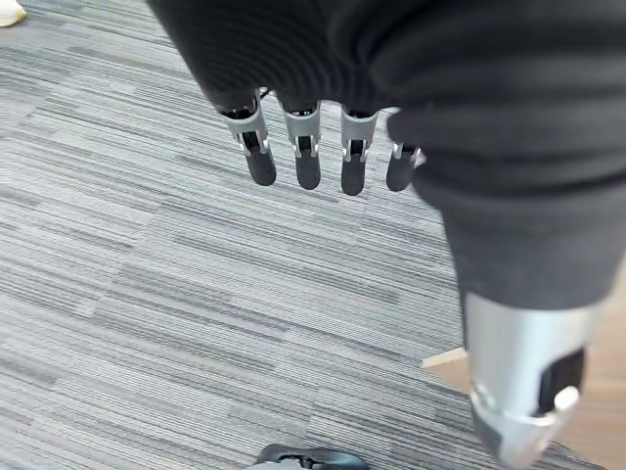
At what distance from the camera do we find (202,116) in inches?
26.89

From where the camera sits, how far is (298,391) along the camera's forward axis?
470 mm

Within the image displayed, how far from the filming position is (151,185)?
23.61 inches

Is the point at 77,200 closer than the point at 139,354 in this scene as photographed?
No

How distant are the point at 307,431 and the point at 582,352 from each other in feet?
1.491

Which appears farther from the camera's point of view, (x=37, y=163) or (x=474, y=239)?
(x=37, y=163)

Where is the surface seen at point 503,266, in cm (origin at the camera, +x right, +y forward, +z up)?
(3.8, 6.3, -0.3)

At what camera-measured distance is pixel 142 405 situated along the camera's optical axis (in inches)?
17.78

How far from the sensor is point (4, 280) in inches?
19.95

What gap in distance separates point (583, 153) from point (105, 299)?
61.1cm

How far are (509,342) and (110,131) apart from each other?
0.804m

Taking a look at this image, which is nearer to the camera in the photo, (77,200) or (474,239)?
(474,239)

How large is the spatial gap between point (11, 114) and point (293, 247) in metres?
0.690

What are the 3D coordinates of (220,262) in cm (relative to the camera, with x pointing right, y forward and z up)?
(-17.7, 54.6, -1.8)

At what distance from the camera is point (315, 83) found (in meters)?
0.079

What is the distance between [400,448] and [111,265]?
1.811 feet

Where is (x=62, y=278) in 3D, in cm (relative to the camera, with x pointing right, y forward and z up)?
(-43.2, 51.5, -4.3)

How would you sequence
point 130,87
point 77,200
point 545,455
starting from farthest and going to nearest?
point 130,87
point 77,200
point 545,455

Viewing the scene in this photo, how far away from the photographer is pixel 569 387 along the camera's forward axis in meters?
0.074

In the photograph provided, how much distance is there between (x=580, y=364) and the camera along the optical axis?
73mm

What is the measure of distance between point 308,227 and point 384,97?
1.678 feet

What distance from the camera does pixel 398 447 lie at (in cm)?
45.0

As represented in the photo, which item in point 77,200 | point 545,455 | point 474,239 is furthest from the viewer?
point 77,200
